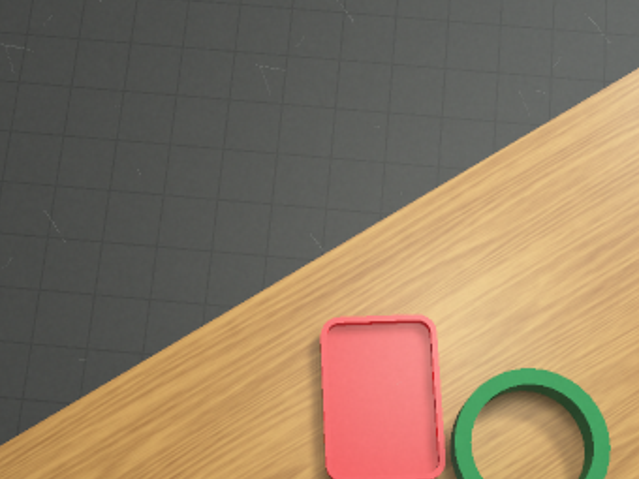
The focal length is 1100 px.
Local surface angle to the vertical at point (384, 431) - 90 deg
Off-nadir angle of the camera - 18 deg
